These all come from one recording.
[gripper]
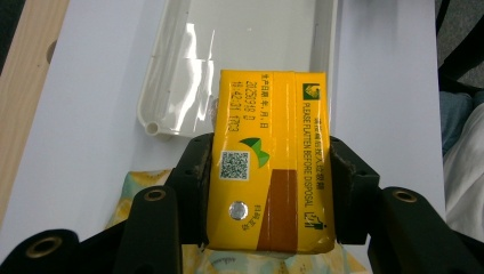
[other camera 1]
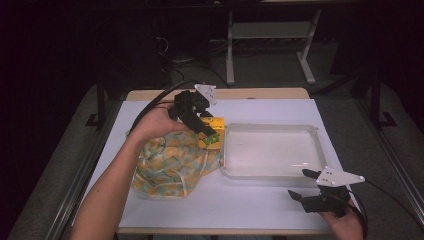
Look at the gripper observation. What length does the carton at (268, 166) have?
6.5 centimetres
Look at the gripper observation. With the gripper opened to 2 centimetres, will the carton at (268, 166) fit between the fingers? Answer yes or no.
no
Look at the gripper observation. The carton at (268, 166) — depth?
8.6 centimetres
